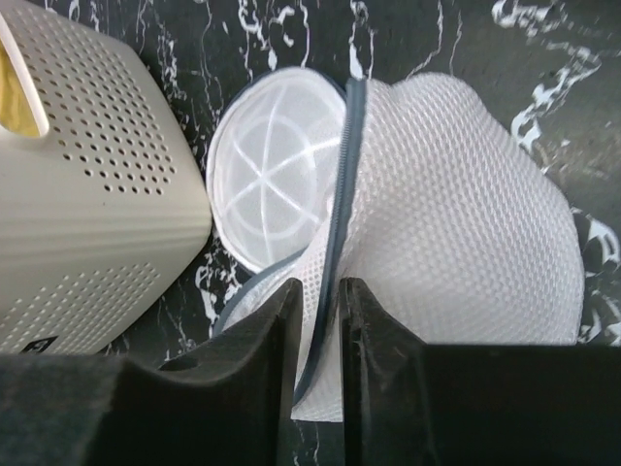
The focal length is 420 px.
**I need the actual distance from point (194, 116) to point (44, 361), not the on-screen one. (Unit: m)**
0.377 meters

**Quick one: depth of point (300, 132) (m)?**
0.290 meters

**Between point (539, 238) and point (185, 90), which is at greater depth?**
Point (185, 90)

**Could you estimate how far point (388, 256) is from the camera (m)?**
0.168 meters

